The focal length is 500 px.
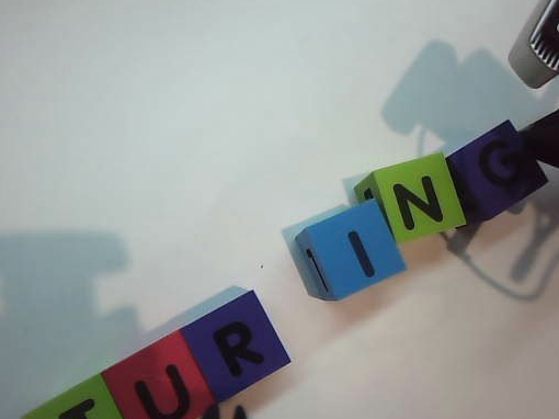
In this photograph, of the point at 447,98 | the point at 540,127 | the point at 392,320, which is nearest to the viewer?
the point at 540,127

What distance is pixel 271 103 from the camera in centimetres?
37.9

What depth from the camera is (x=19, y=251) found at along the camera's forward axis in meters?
0.34

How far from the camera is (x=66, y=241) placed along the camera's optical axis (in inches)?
13.71

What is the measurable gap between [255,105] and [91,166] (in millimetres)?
128

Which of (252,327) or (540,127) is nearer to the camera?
(252,327)

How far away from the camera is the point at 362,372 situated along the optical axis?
0.35 metres

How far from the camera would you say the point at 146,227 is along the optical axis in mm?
355

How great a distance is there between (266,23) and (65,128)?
0.17 meters

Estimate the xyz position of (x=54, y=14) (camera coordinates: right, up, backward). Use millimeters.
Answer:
(-167, 144, -374)

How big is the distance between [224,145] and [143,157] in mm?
60

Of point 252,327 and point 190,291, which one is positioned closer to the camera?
point 252,327

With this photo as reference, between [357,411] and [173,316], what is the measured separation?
5.76 inches

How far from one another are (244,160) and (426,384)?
209mm

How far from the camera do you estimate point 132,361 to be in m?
0.29

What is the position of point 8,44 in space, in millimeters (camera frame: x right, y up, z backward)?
(-198, 120, -367)

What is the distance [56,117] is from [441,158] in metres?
0.27

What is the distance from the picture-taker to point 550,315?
14.67 inches

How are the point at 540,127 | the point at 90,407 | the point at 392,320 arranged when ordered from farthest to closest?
the point at 392,320 > the point at 540,127 > the point at 90,407

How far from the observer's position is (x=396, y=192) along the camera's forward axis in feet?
1.07

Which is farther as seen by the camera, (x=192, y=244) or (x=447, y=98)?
(x=447, y=98)

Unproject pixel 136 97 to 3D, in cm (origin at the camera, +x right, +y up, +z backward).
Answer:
(-10.6, 8.3, -37.0)

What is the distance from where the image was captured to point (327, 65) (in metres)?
0.39
